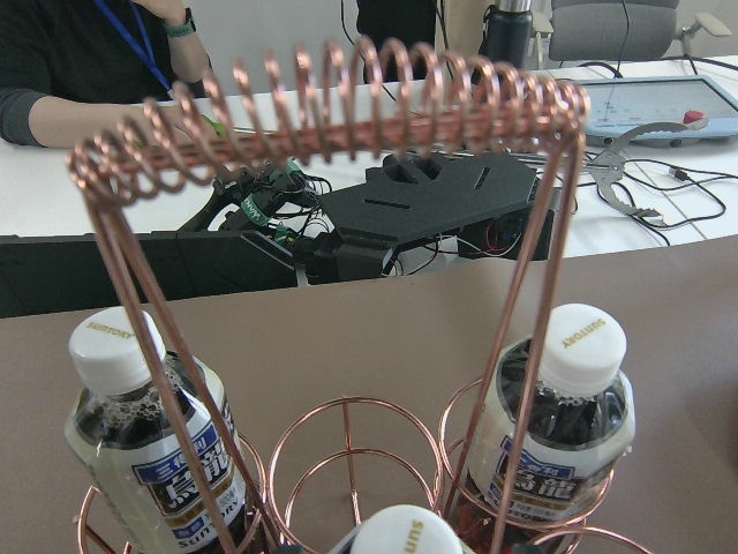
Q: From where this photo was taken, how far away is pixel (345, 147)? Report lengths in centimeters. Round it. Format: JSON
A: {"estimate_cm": 9}
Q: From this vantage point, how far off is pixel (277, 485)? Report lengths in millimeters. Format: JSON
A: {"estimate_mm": 378}
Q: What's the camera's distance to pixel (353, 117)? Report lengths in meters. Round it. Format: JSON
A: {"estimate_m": 0.09}
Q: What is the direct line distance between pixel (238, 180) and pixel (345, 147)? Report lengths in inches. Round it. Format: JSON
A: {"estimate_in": 24}
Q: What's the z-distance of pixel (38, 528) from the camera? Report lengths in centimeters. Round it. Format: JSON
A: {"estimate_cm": 36}
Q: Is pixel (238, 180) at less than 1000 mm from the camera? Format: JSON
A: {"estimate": true}
